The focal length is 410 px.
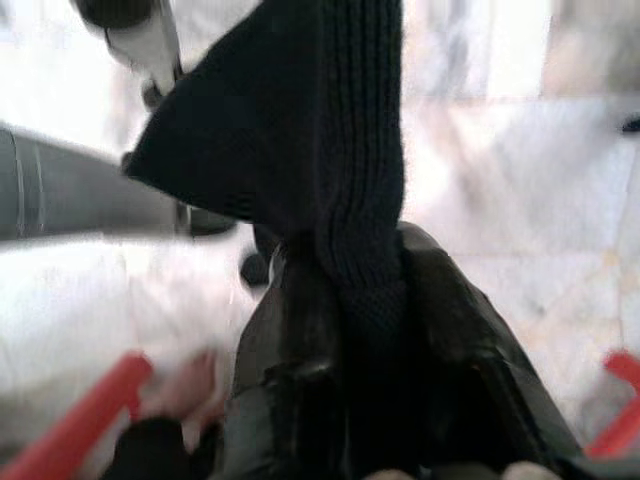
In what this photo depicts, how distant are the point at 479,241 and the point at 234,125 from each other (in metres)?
0.734

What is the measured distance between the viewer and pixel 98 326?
794 millimetres

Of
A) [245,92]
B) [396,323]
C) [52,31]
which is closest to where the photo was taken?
[396,323]

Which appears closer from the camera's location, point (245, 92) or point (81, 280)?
point (245, 92)

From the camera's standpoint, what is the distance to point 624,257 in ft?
2.541

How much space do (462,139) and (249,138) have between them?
0.711 meters

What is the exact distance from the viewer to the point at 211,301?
0.785 metres

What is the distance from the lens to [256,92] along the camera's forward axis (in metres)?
0.088

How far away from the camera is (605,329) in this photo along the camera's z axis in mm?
791

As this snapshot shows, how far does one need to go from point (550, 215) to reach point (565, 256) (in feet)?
0.283

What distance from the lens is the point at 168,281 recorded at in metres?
0.778

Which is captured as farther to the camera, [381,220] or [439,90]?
[439,90]

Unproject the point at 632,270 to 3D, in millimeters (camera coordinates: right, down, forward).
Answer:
(605, 71, 778)

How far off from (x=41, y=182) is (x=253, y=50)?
10.06 inches

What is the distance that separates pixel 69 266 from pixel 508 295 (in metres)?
0.846

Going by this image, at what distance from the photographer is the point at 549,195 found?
0.752 m

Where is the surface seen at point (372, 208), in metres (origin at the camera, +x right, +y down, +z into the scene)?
(0.008, -0.004, 0.064)

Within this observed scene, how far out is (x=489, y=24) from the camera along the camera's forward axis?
716 mm

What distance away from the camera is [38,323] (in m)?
0.794

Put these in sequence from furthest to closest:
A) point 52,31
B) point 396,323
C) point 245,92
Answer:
point 52,31, point 245,92, point 396,323

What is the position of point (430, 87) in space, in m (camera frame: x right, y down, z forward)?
(0.198, -0.261, 0.721)

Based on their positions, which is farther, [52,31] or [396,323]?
[52,31]
